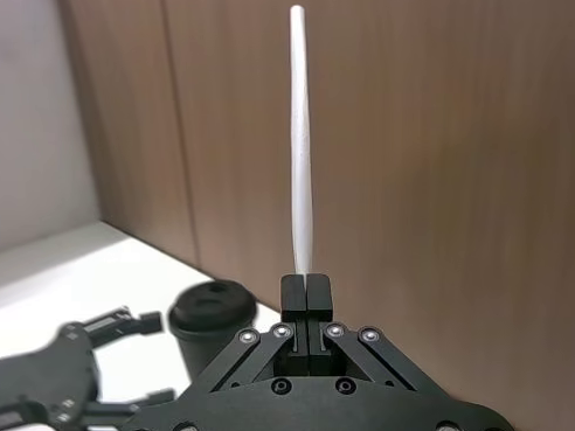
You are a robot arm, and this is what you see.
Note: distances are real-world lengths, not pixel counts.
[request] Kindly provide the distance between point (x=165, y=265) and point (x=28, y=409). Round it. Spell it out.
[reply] Forty-nine centimetres.
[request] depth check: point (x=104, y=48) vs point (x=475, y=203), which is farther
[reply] Point (x=104, y=48).
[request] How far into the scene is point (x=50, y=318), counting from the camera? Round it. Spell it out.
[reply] Sixty-four centimetres.
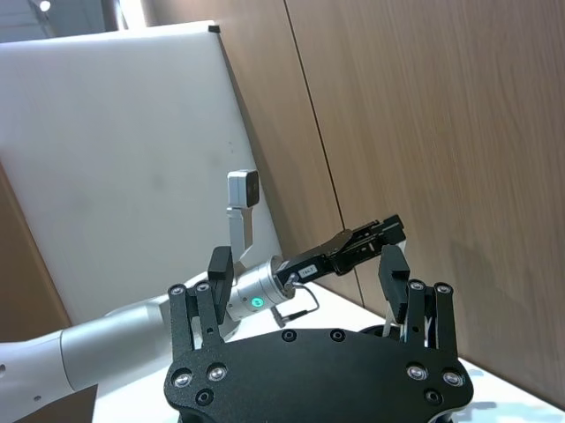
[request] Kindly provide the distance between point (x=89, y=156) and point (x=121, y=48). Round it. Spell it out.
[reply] Twenty-eight centimetres.
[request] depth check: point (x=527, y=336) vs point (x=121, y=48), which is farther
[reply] Point (x=121, y=48).
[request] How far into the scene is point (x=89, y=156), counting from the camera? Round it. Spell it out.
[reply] Eighty-three centimetres.
